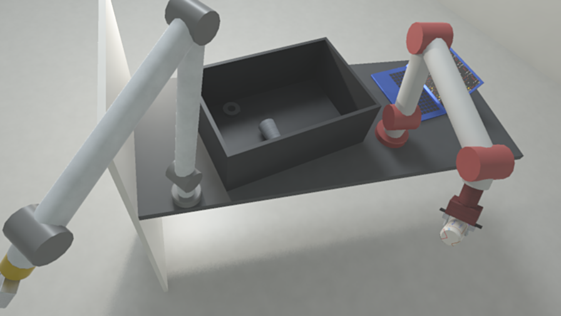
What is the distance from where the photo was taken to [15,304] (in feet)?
5.998

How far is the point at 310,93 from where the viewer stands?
1.657m

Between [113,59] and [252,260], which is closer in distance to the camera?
[113,59]

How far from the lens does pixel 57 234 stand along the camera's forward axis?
66.7cm

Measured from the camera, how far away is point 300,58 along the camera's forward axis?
1561mm

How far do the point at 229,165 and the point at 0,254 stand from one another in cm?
155.7

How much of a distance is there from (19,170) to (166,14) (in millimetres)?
1972

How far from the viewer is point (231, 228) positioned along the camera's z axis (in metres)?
2.192

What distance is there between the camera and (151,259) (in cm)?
154.1

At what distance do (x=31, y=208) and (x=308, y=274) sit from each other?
1637 millimetres

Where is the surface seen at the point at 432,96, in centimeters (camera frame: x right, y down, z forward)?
(70.0, -28.4, 173.7)

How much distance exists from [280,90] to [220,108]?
283 mm

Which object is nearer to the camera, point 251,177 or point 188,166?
point 188,166

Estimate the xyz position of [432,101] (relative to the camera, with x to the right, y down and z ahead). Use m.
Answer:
(0.696, -0.259, 1.720)

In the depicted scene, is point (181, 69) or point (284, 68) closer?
point (181, 69)

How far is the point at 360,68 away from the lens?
179.8 cm

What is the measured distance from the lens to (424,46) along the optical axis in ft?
4.058
